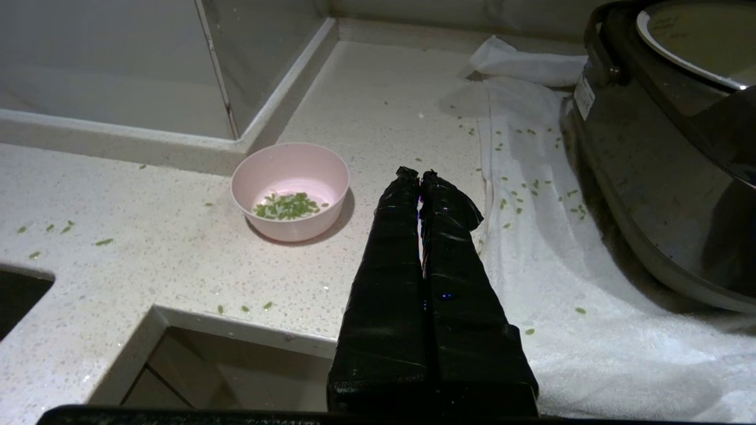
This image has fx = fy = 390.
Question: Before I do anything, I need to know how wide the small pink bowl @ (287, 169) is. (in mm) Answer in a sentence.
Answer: Measured across, the small pink bowl @ (287, 169) comes to 118 mm.

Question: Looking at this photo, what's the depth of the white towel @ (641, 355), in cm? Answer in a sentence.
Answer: The depth of the white towel @ (641, 355) is 32.1 cm.

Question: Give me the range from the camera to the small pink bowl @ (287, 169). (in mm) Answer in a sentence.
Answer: The small pink bowl @ (287, 169) is at a depth of 442 mm.

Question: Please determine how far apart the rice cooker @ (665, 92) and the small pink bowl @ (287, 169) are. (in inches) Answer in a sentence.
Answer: A straight line from the rice cooker @ (665, 92) to the small pink bowl @ (287, 169) would be 14.4 in long.

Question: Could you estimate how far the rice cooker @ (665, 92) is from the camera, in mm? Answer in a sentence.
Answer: In this image, the depth of the rice cooker @ (665, 92) is roughly 307 mm.

